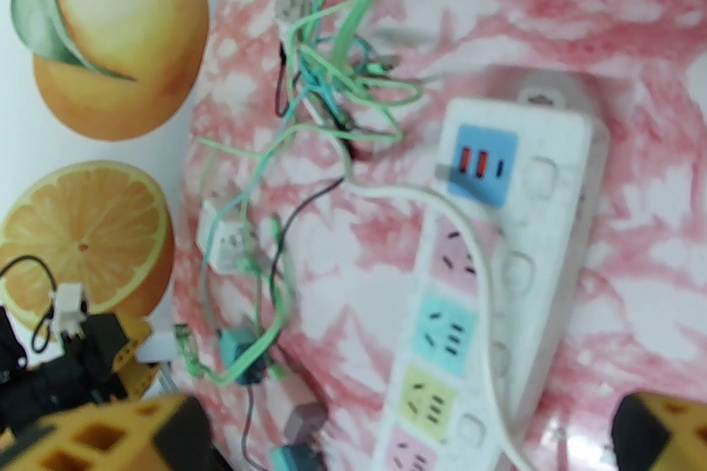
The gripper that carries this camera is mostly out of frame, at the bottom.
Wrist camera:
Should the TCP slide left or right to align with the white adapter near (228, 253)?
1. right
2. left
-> 2. left
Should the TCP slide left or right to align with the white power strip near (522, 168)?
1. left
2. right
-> 2. right
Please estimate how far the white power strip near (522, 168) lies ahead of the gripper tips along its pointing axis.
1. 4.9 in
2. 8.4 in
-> 1. 4.9 in
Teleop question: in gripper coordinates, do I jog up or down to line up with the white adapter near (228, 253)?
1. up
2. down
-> 2. down
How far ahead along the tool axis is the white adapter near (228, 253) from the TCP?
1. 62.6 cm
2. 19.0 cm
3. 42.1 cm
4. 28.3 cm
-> 4. 28.3 cm
